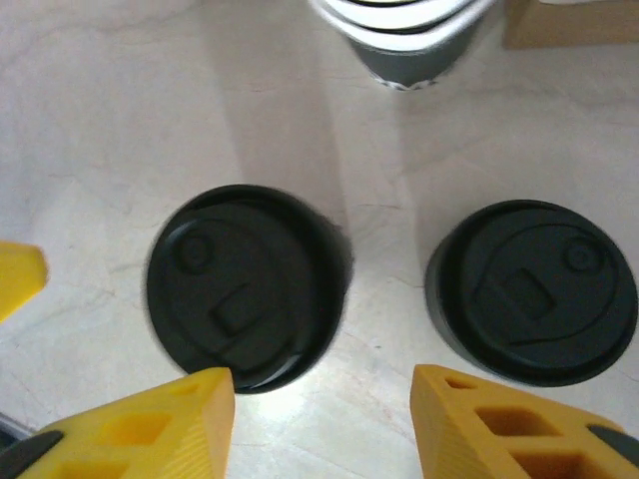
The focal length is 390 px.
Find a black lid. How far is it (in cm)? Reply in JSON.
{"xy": [247, 278], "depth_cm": 15.0}
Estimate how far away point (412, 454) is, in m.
0.26
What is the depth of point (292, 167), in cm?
27.1
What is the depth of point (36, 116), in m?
0.33
